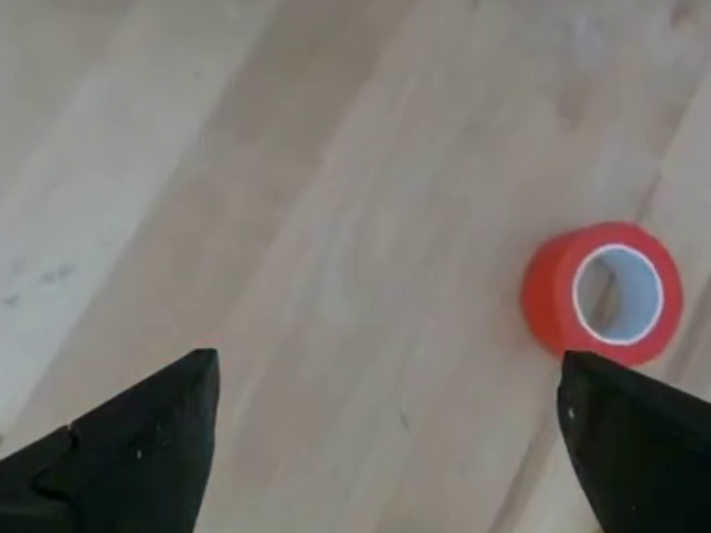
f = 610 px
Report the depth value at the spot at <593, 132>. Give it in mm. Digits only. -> 286
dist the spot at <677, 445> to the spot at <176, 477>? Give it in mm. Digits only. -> 65
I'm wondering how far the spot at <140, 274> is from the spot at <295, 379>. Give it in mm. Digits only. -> 72
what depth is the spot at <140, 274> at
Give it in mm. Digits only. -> 228
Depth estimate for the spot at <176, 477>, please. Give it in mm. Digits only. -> 84
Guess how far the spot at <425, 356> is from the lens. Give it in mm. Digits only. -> 256
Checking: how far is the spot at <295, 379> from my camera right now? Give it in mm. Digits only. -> 241
